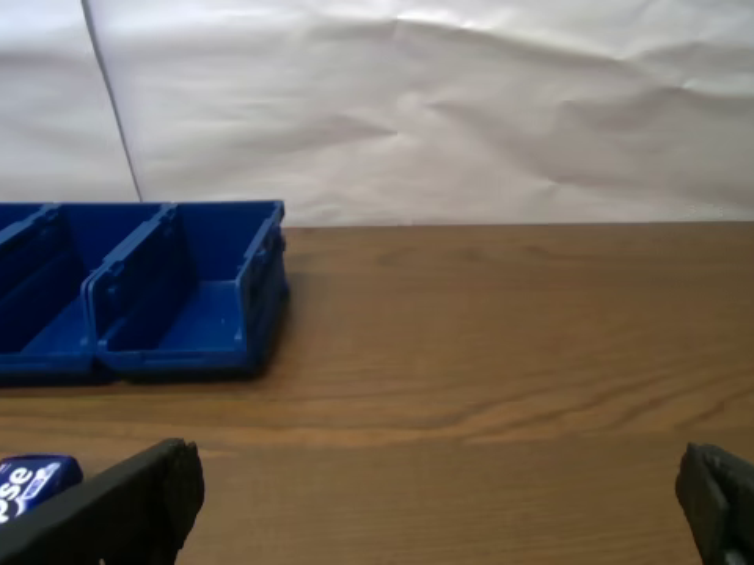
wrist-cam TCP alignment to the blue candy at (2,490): left: 21.9 centimetres and down: 13.2 centimetres
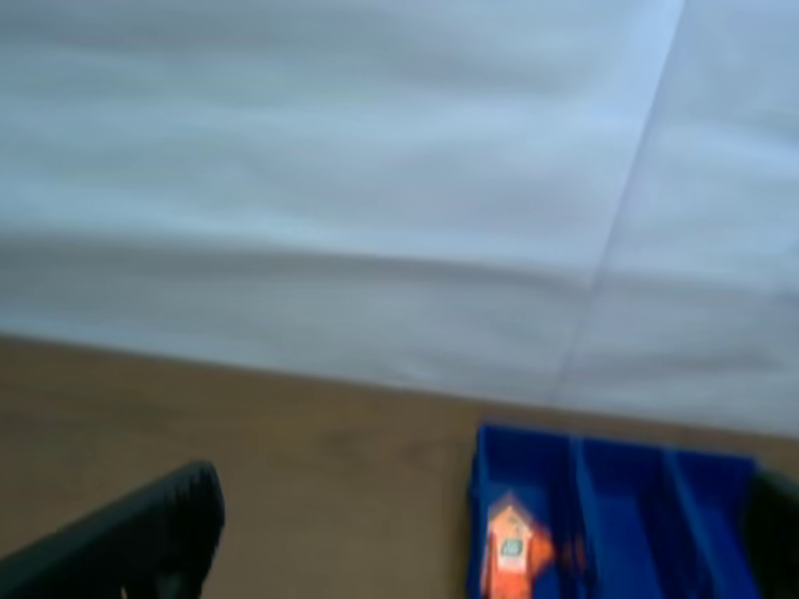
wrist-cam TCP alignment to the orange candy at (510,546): right: 1.8 centimetres and down: 32.9 centimetres
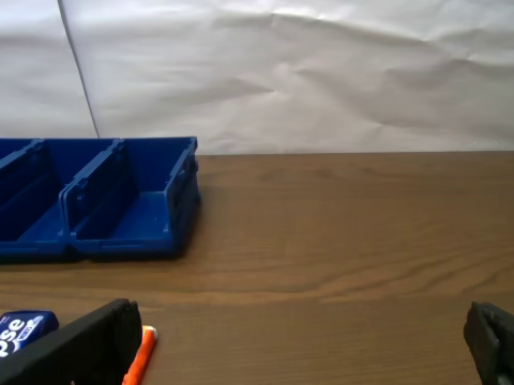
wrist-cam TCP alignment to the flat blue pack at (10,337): left: 21.3 centimetres and down: 13.3 centimetres
